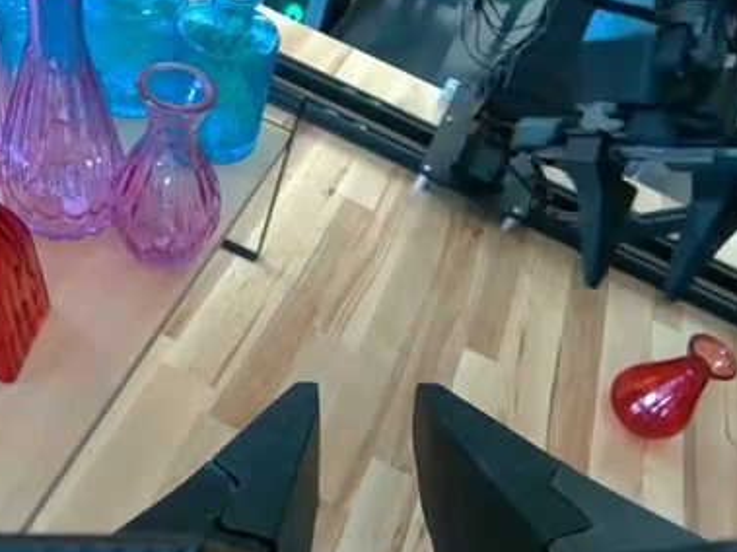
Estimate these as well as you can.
Which side of the photo is the ribbed pink vase at [168, 208] not on, right or left?
Right
Suppose a fan blew on the ribbed pink vase at [168, 208] from the side that faces away from the centre of the picture. Which way would it get pushed, right or left?
Right
Would the blue vase at [228, 35] sit on the left once the photo is rotated through 180 degrees?
No
